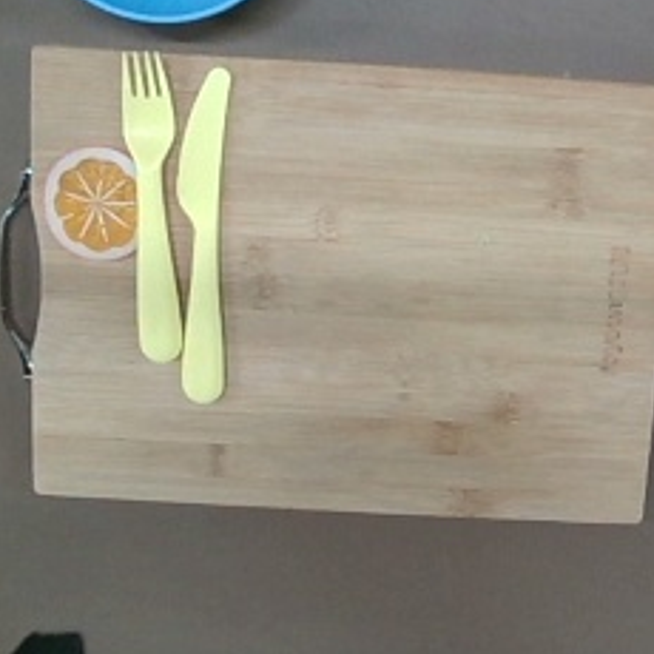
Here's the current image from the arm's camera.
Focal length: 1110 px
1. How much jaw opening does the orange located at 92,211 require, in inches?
1.8
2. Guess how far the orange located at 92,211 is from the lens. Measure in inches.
22.0
